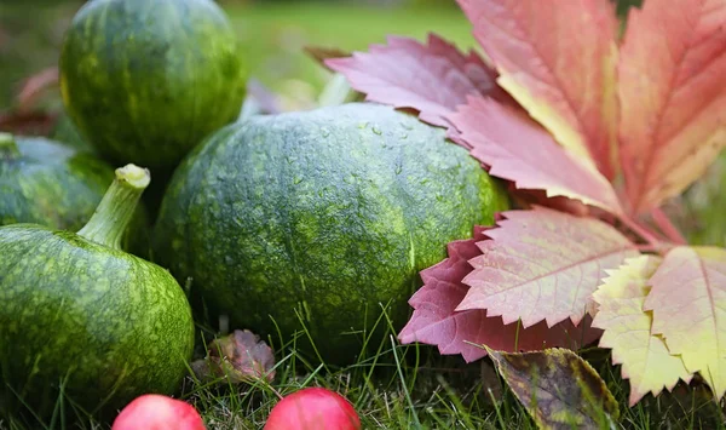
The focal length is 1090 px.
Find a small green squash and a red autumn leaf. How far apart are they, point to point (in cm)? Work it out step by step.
Small green squash: at (320, 219), depth ≈ 46.7 cm
Red autumn leaf: at (476, 322), depth ≈ 45.7 cm
Gap across the image ≈ 7.8 cm
Depth gap = 46.7 - 45.7 = 1.0 cm
Distance = √(gap across the image² + depth gap²) = √(7.8² + 1.0²) = 7.9 cm
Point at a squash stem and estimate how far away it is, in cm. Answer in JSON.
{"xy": [117, 206], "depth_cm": 47.1}
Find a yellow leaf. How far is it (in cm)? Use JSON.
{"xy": [635, 330], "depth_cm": 44.0}
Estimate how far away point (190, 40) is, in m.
0.538
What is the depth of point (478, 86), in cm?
55.0
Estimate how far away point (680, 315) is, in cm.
44.5
